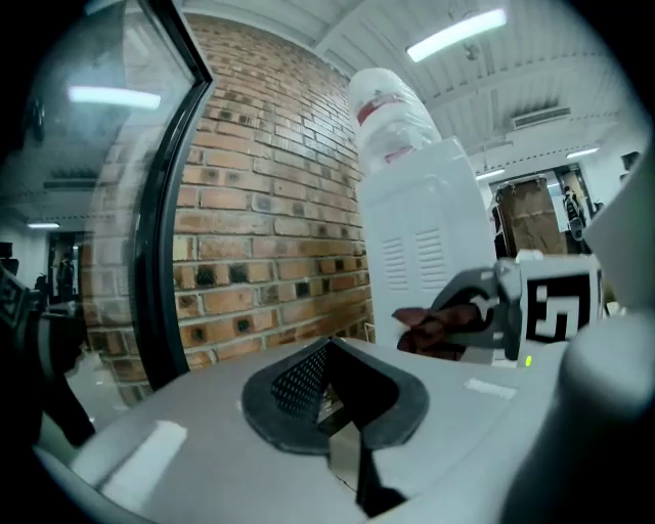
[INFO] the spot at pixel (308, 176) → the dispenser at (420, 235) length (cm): 40.1
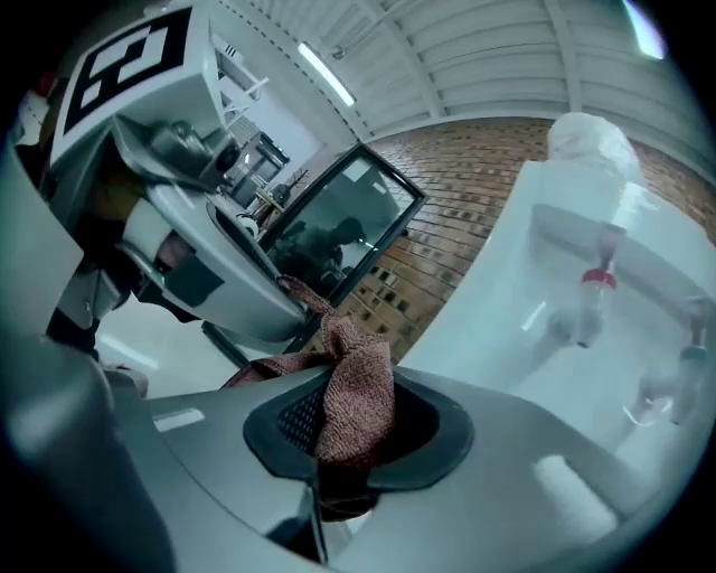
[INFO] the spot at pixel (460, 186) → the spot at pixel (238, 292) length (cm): 100.1
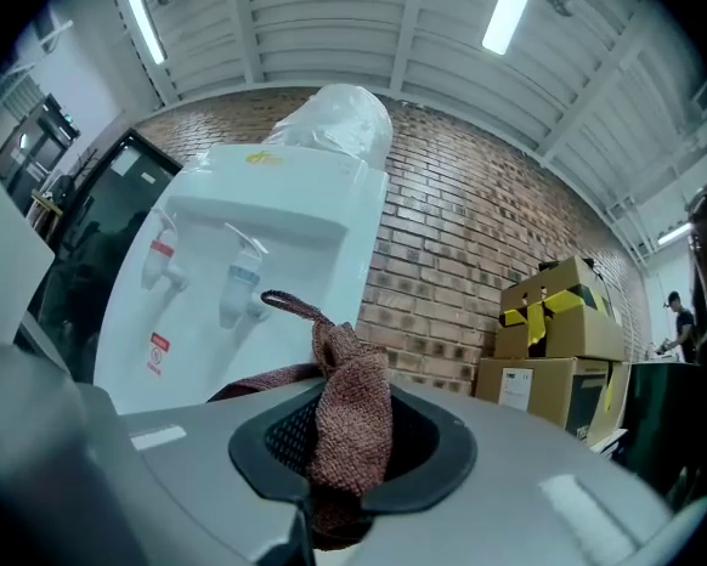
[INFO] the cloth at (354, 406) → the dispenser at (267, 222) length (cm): 18.2
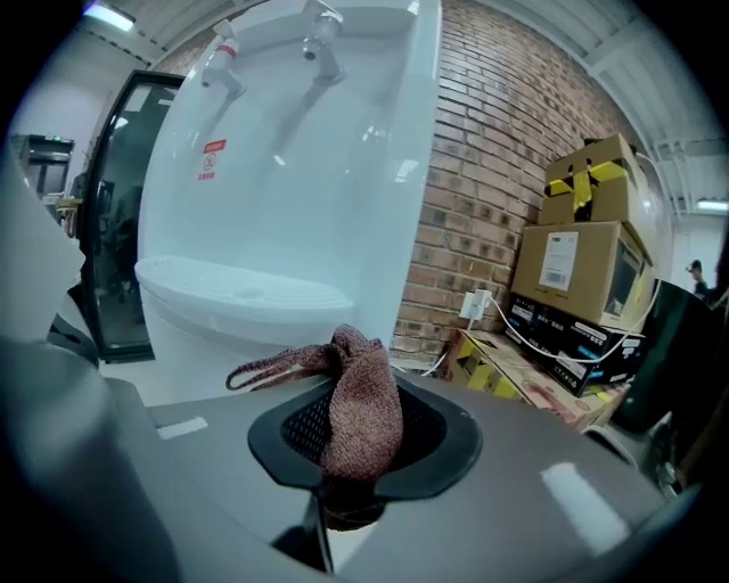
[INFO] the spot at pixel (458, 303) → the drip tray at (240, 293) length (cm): 57.8
